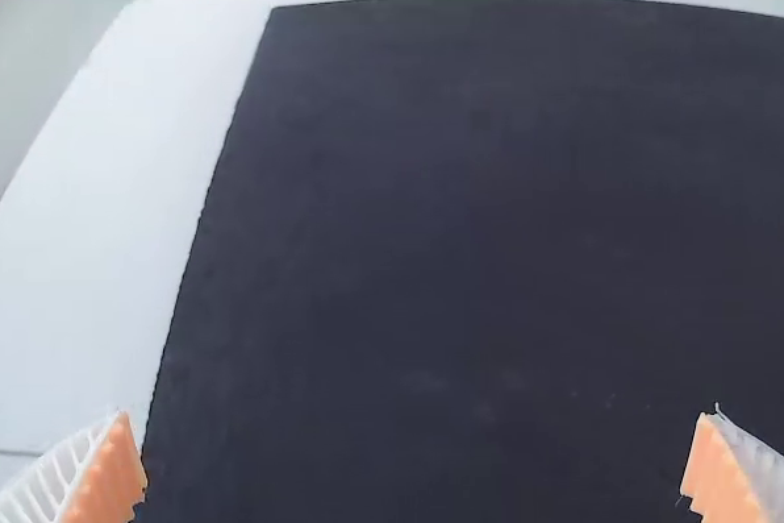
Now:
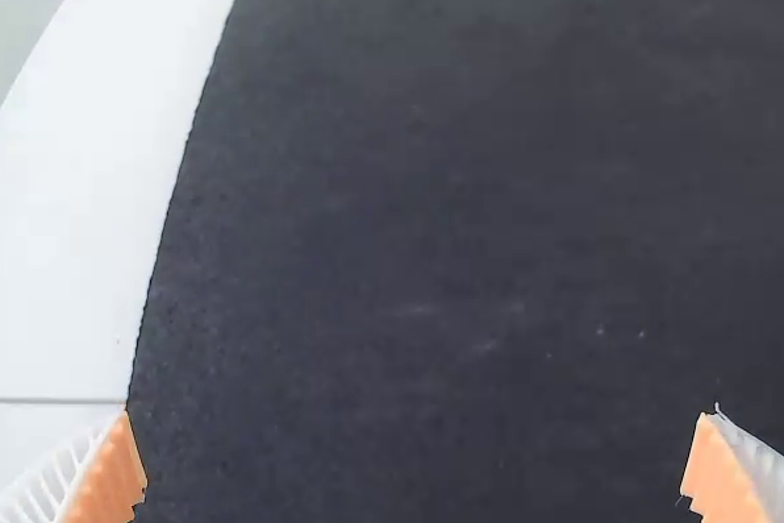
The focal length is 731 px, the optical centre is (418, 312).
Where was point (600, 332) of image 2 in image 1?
[590, 403]
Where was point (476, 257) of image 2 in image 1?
[474, 334]
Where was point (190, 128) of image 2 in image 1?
[202, 206]
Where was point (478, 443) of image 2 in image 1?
[474, 505]
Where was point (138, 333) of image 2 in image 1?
[152, 398]
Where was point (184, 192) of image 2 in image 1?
[196, 268]
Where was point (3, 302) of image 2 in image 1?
[18, 362]
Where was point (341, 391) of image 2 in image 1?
[345, 457]
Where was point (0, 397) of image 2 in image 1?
[14, 450]
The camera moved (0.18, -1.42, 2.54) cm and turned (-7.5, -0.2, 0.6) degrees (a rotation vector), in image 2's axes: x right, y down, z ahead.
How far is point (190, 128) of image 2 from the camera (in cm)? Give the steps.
In image 1: (202, 206)
Lens distortion: too large to triangulate
Depth: about 55.5 cm
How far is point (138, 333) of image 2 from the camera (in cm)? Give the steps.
In image 1: (152, 398)
Lens distortion: too large to triangulate
Depth: about 43.7 cm
